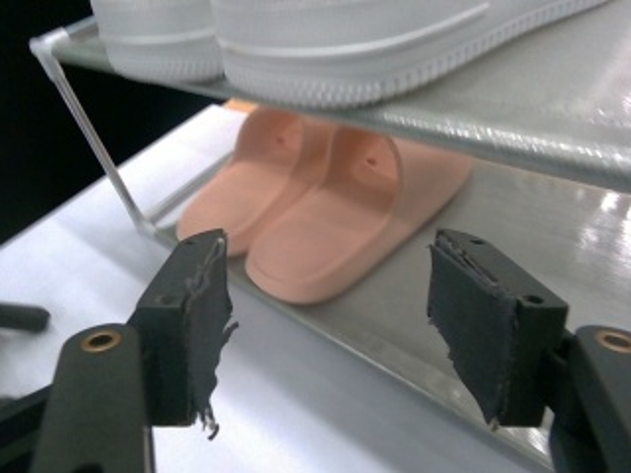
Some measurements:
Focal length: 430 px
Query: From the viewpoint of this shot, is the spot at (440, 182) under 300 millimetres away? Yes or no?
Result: No.
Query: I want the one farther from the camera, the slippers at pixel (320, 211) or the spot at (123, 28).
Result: the slippers at pixel (320, 211)
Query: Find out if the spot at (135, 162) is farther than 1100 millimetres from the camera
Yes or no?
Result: No.
